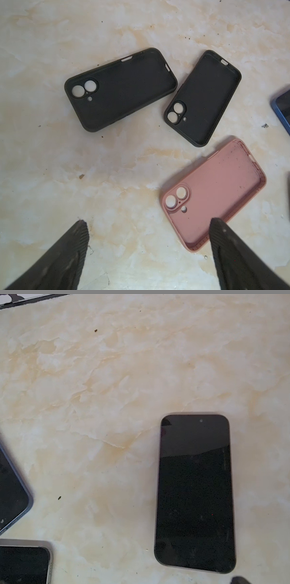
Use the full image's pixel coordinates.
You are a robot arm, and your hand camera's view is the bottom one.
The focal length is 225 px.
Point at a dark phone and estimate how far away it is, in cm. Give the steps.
Position in the image: (194, 493)
Edges: (195, 414), (195, 569)
Size in pixels = 569 - 414 = 155 px
Actual size ~ 14.6 cm
Distance from the camera = focal length * actual size / size in pixels = 225 * 14.6 / 155 = 21.2 cm
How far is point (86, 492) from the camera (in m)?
0.249
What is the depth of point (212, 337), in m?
0.289
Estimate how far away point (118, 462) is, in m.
0.254
